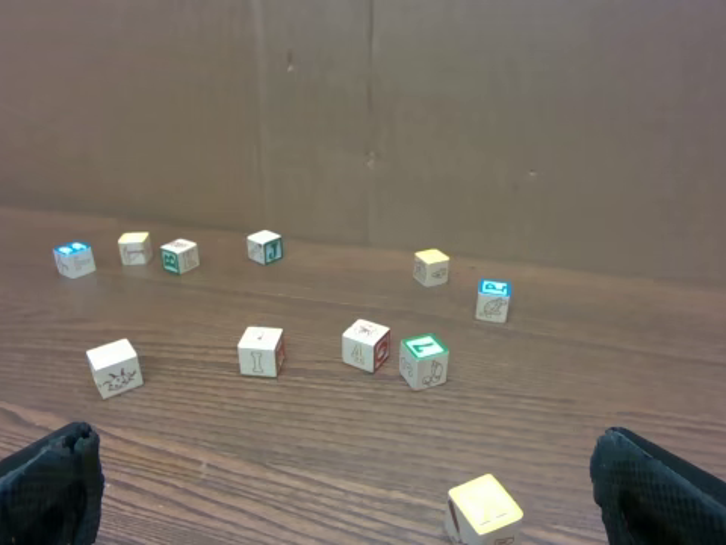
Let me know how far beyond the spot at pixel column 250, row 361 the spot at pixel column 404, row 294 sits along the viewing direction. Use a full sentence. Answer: Measured from the camera, the spot at pixel column 404, row 294 sits behind the spot at pixel column 250, row 361 by 13.8 cm.
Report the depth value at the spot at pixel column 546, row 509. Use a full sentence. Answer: The spot at pixel column 546, row 509 sits 29.5 cm from the camera.
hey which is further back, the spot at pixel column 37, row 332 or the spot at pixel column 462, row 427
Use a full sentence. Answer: Given the spot at pixel column 37, row 332 and the spot at pixel column 462, row 427, the farther one from the lens is the spot at pixel column 37, row 332.
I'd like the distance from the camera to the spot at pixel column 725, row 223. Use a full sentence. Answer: From the viewpoint of this photo, the spot at pixel column 725, row 223 is 53.9 cm away.
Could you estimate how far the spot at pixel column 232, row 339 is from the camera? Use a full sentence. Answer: The camera's distance to the spot at pixel column 232, row 339 comes out to 45.2 cm.
